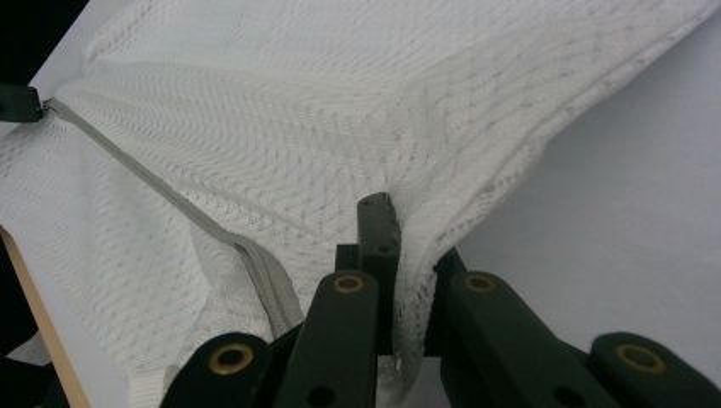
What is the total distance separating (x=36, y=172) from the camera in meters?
0.29

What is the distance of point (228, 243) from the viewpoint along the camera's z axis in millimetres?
174

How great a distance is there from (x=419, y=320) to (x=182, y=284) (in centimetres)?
14.3

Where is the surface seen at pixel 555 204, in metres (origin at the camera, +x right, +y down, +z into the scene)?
(0.068, 0.000, 0.127)

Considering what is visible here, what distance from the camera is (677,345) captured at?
10.1 cm

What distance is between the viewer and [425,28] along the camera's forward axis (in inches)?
7.03

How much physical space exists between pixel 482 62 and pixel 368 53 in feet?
0.21

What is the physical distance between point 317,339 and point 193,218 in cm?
15.6

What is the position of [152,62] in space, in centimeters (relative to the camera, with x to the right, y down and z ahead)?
(-15.7, -10.9, 27.9)

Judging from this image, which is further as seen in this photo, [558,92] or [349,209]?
[349,209]

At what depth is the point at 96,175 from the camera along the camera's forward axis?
0.818ft

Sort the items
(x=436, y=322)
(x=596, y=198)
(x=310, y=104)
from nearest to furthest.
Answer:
(x=436, y=322) < (x=596, y=198) < (x=310, y=104)

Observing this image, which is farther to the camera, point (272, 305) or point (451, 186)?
point (272, 305)

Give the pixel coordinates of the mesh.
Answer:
[340, 128]

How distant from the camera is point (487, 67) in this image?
0.14 meters

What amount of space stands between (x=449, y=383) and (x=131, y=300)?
0.18m

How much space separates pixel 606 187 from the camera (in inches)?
4.76

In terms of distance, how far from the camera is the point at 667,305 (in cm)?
10.4
